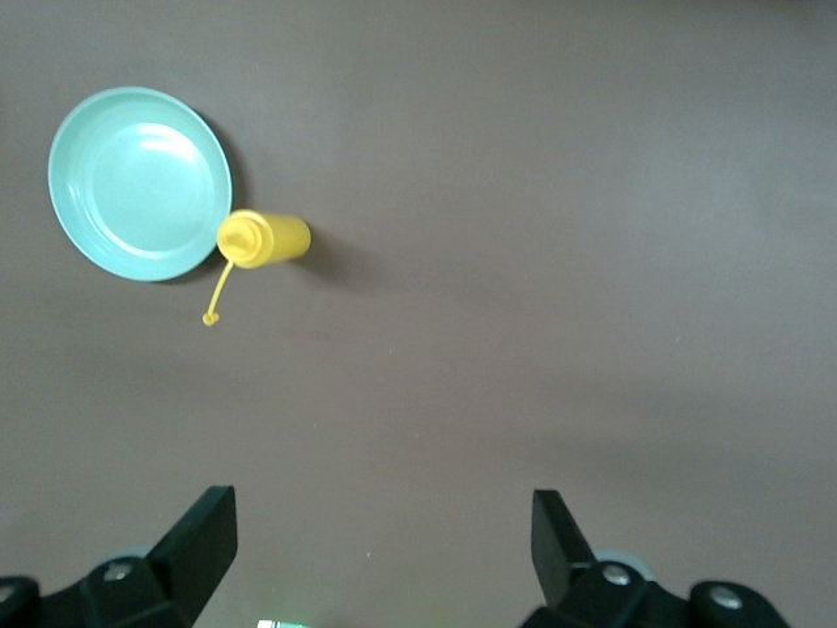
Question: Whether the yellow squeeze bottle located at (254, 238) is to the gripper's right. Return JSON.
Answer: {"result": false}

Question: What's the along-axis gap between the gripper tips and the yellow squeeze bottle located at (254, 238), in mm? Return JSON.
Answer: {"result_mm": 265}

